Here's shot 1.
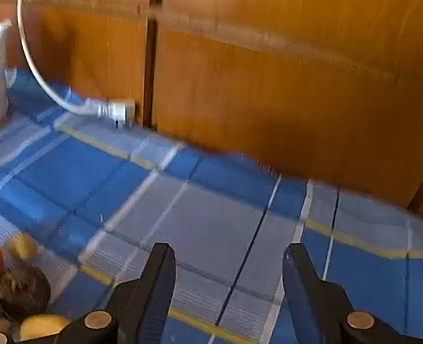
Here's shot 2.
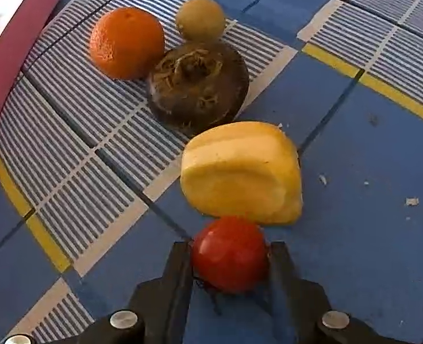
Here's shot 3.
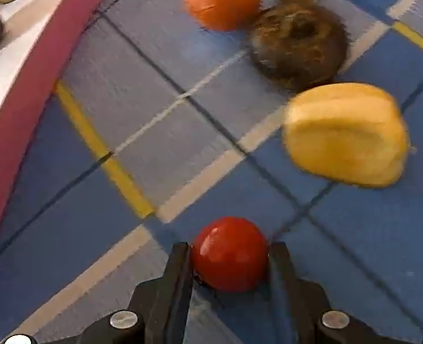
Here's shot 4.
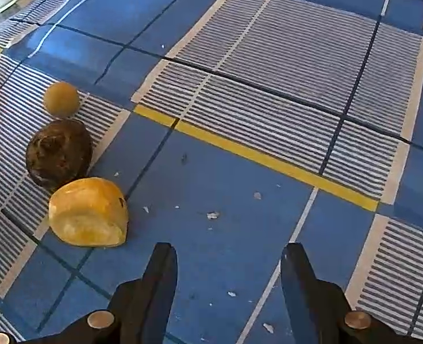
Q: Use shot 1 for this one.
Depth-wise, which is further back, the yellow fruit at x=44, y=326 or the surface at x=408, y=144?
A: the surface at x=408, y=144
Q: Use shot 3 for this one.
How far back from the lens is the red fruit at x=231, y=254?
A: ~112 mm
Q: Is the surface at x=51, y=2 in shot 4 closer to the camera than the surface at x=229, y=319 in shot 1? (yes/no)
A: no
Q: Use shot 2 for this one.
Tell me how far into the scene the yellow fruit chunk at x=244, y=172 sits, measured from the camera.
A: ~120 mm
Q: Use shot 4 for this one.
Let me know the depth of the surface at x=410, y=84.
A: ~207 mm
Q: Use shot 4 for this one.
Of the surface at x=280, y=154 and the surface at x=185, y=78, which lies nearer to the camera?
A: the surface at x=280, y=154
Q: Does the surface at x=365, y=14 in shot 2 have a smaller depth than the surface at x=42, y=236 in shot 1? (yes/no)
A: yes
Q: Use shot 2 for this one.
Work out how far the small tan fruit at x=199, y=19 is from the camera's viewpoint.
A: ~169 mm
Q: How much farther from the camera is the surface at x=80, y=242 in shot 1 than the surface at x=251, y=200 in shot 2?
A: 185 mm
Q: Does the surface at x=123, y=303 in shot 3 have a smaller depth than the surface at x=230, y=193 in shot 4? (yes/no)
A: yes
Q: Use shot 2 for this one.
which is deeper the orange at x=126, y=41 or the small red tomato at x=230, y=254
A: the orange
